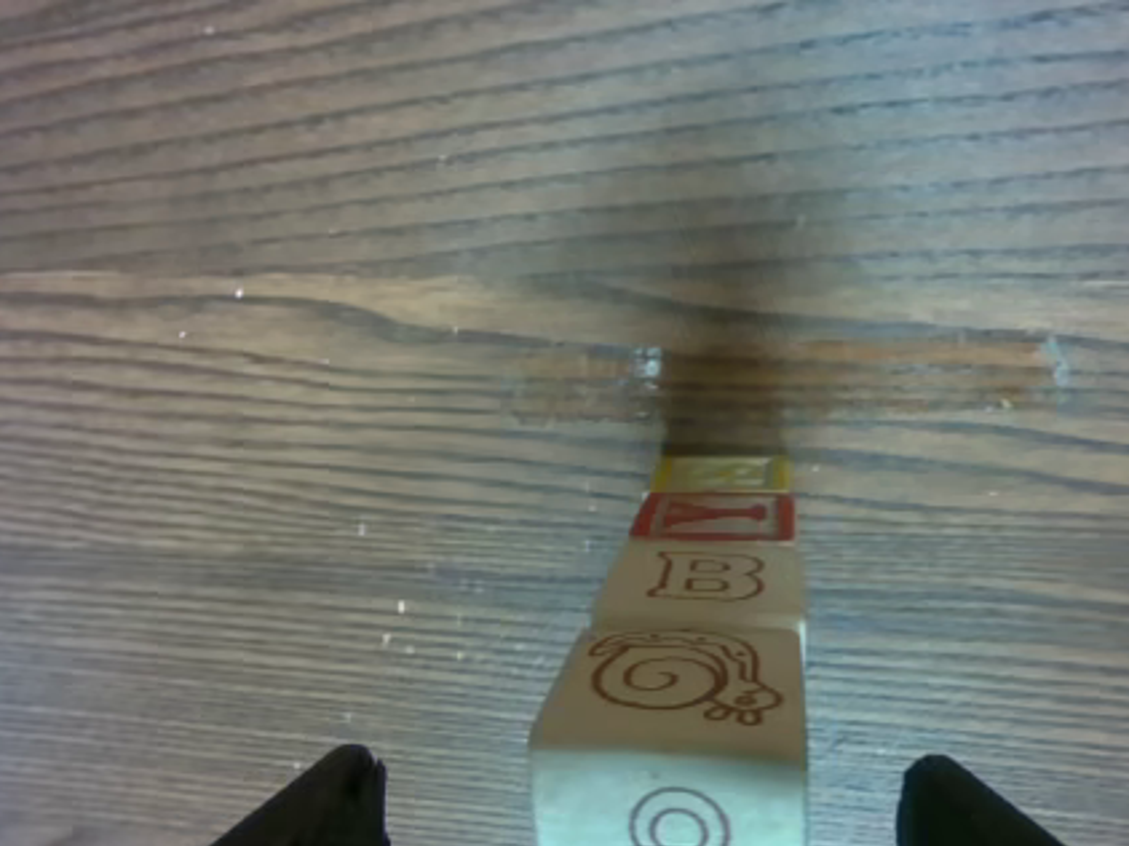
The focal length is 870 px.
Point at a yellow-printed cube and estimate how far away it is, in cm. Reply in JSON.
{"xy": [691, 472], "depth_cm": 19.4}
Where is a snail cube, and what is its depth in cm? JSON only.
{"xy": [667, 740], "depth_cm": 9.1}
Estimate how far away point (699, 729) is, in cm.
9.3
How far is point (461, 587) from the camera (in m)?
0.23
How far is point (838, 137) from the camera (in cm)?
18.6
